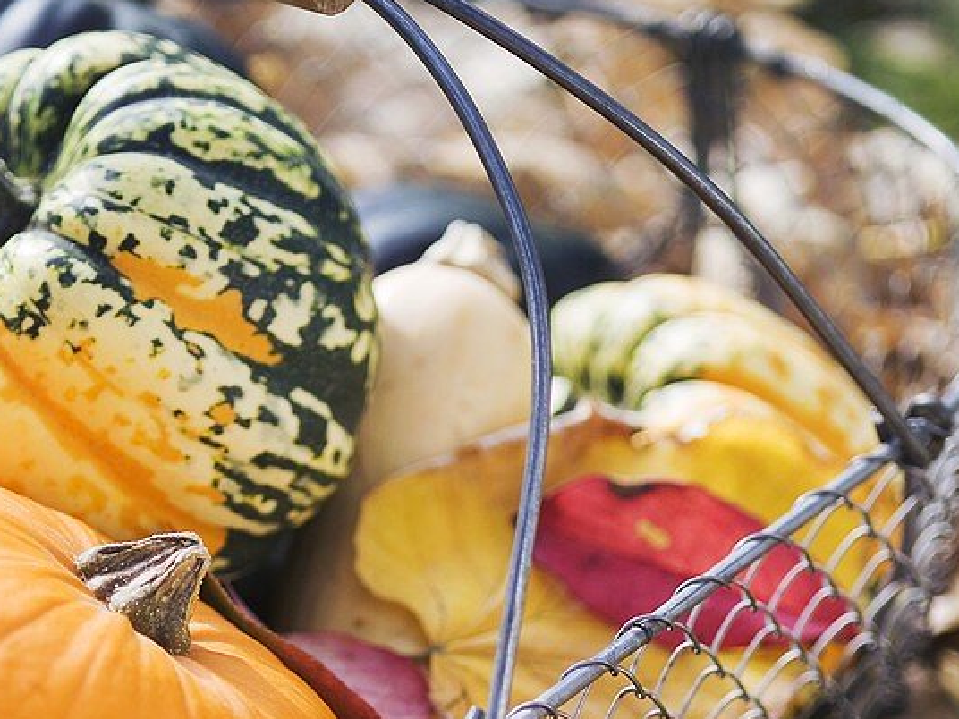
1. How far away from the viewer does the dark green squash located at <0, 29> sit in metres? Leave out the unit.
0.700
